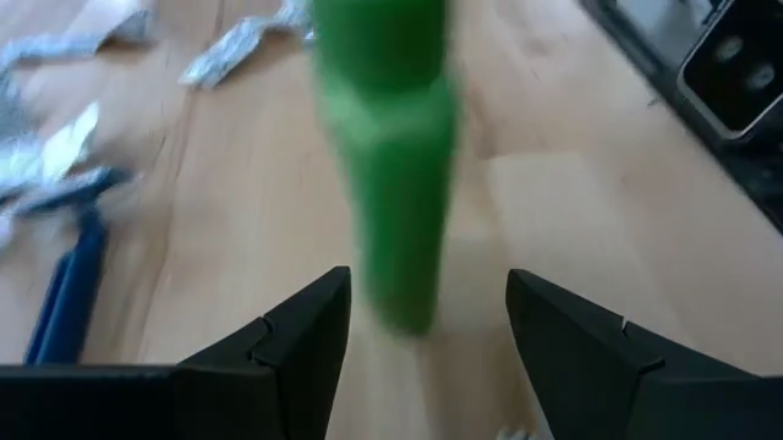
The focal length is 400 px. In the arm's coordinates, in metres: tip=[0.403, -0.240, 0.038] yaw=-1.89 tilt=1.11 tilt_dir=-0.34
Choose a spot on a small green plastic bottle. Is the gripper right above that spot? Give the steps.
Small green plastic bottle: at (387, 103)
Going straight down, the gripper lands at: (429, 296)
Gap right in the image ≈ -0.013 m
Gap up in the image ≈ -0.005 m (measured in the arm's xy plane; from this camera angle, the point appears above the landing spot)
Image right, in the arm's axes = (cos(yaw), sin(yaw)) = (cos(-1.89), sin(-1.89)) = (-0.314, -0.949)
Image up, in the arm's axes = (-sin(yaw), cos(yaw)) = (0.949, -0.314)
Move = gap right * image right + gap up * image up = -0.013 * (-0.314, -0.949) + (-0.005) * (0.949, -0.314) = (-0.001, 0.014) m
Target = tip + move = (0.403, -0.240) + (-0.001, 0.014) = (0.402, -0.226) m
Distance to move = sqrt((-0.001)^2 + 0.014^2) = 0.014 m
Lined up (within 0.02 m)? 0.014 < 0.02, so yes
